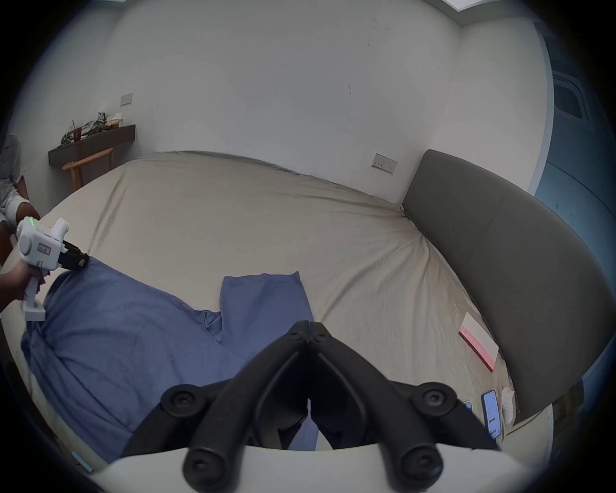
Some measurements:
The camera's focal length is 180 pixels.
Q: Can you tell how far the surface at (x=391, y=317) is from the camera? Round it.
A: 40cm
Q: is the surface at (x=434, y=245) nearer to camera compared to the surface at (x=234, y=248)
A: no
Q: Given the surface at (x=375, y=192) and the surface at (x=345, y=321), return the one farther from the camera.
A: the surface at (x=375, y=192)
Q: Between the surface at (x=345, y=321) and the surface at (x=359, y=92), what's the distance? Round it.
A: 125cm
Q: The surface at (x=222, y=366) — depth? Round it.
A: 22cm
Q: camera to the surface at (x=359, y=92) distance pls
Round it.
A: 84cm
